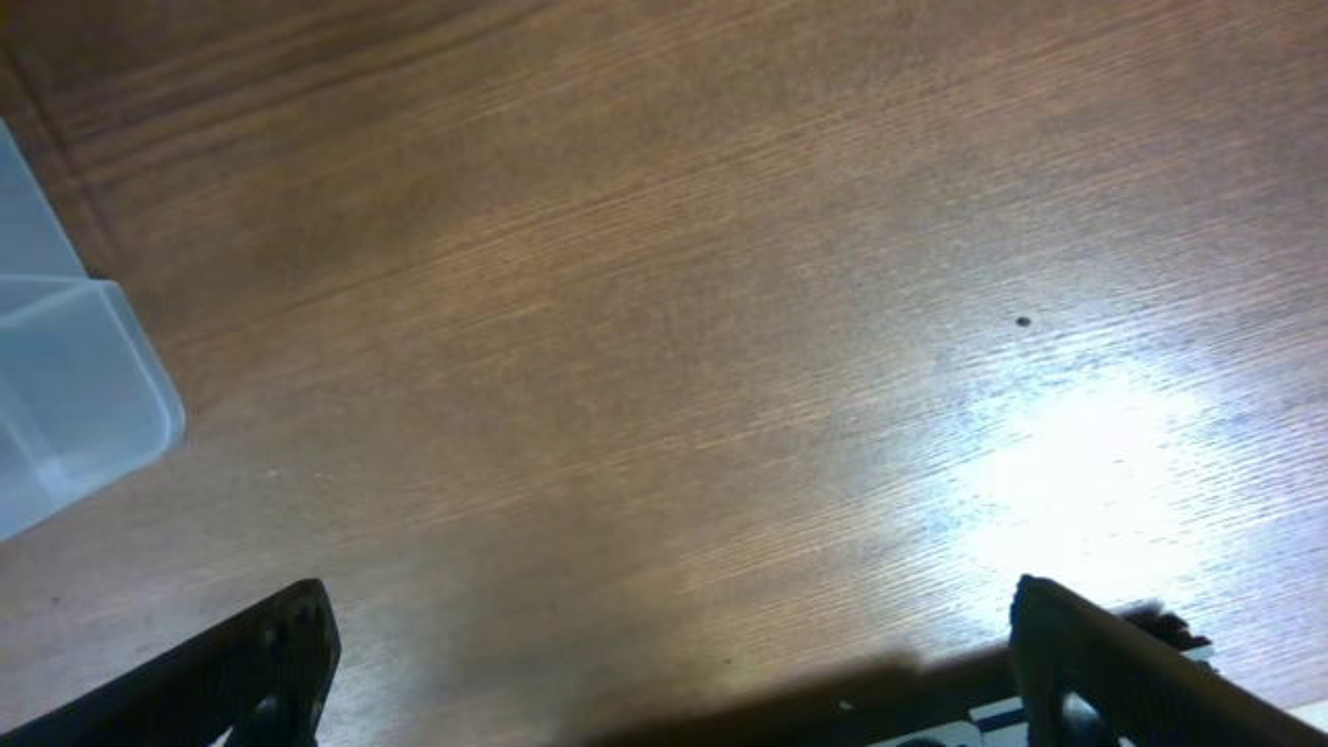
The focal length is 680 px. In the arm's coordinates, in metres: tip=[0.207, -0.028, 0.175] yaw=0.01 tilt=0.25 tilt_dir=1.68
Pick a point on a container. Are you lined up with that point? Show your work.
Container: at (90, 401)
Where the gripper would land: (672, 376)
Error right in the picture ≈ -0.249 m
Error up in the picture ≈ -0.014 m
Picture right, in the arm's axes = (cos(yaw), sin(yaw)) = (cos(0.01), sin(0.01)) = (1.000, 0.010)
Picture up, in the arm's axes = (-sin(yaw), cos(yaw)) = (-0.010, 1.000)
Move = error right · picture right + error up · picture up = -0.249 · (1.000, 0.010) + (-0.014) · (-0.010, 1.000) = (-0.249, -0.016) m
Goal = tip + move = (0.207, -0.028) + (-0.249, -0.016) = (-0.042, -0.044) m
Distance to move = √((-0.249)² + (-0.016)²) = 0.250 m
Lined up (within 0.02 m)? 0.250 ≥ 0.02, so no
